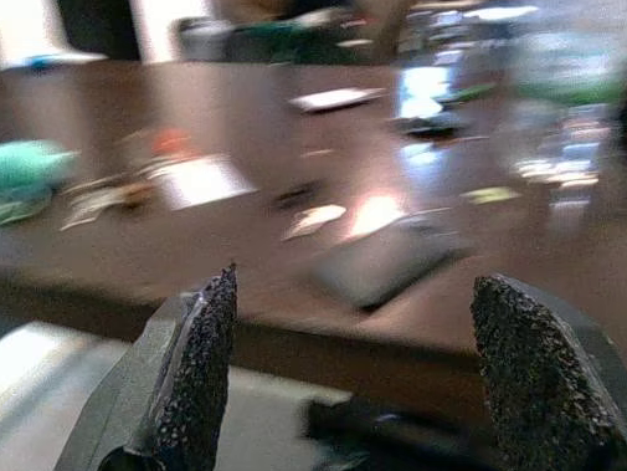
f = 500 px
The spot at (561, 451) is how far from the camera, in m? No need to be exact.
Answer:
The camera is 0.08 m from the spot at (561, 451).
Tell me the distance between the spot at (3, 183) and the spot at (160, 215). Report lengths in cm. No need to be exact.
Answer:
roughly 15 cm
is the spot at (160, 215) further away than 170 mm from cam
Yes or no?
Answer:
yes
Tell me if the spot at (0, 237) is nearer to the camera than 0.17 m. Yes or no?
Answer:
no
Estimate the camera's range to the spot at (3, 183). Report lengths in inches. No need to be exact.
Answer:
It's about 17 in away.
